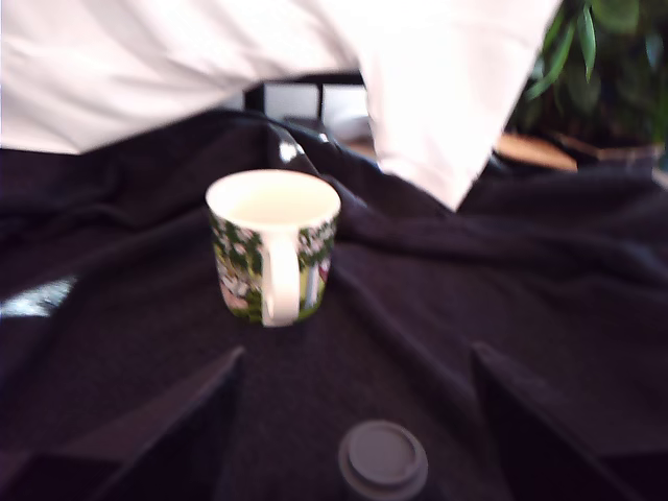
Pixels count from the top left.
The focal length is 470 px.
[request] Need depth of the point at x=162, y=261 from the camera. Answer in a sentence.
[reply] The depth is 13.6 inches.
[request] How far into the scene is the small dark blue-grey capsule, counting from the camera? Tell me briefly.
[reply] Looks like 7.6 inches.
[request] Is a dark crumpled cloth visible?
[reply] yes
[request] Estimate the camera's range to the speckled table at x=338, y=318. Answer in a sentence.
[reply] I can't spot any speckled table.
